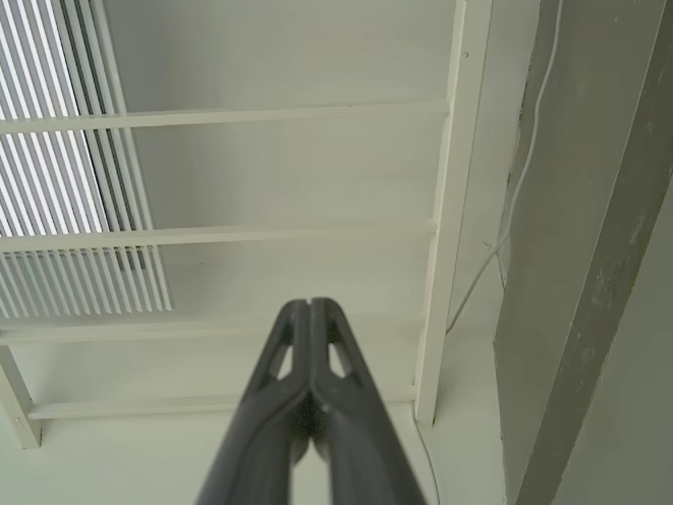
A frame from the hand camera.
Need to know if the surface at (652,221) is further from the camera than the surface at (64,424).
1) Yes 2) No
2

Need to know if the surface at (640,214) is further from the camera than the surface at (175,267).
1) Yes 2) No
2

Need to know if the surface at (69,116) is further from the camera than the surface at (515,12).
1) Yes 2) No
2

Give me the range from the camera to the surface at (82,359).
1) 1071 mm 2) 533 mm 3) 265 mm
1

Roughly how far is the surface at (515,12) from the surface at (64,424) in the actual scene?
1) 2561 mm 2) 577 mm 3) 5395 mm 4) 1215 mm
4

